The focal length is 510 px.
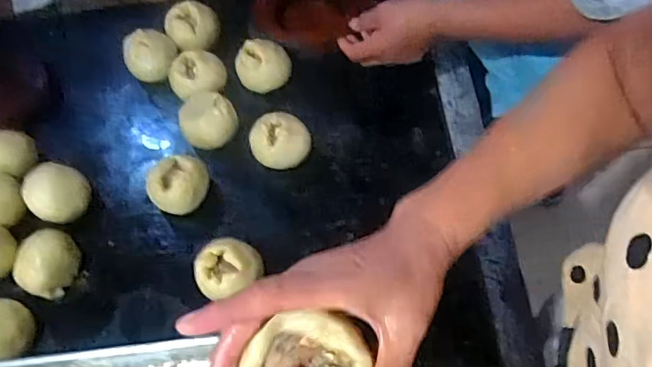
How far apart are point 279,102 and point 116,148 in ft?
0.800

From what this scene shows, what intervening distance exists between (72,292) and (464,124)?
1.874ft

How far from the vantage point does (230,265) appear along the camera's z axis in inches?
23.59

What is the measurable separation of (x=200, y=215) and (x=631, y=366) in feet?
1.786

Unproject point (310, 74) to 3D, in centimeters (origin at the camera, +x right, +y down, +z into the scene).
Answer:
(-2.2, -16.0, 77.1)

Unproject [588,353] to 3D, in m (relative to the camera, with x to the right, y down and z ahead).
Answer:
(0.179, 0.117, 0.339)

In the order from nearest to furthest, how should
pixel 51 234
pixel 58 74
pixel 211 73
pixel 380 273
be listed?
pixel 380 273, pixel 51 234, pixel 211 73, pixel 58 74

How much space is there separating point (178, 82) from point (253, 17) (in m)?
0.164

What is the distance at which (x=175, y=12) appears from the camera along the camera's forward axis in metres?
0.794

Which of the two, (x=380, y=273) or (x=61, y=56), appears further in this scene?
(x=61, y=56)

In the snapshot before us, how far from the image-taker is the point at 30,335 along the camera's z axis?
61.0 centimetres

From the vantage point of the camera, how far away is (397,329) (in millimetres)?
278

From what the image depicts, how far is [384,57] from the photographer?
2.142ft

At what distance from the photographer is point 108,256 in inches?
26.23

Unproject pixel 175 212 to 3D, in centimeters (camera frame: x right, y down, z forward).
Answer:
(-19.5, 3.9, 67.2)

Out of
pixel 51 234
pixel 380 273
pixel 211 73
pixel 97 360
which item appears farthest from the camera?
pixel 211 73

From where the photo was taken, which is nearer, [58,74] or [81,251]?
[81,251]

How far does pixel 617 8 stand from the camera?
46.2 centimetres

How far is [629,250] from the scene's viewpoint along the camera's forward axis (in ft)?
0.881

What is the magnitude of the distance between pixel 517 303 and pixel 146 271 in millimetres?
463

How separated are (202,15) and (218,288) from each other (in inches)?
16.87

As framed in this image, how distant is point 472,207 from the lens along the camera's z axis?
0.333 meters

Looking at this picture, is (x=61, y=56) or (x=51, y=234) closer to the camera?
(x=51, y=234)
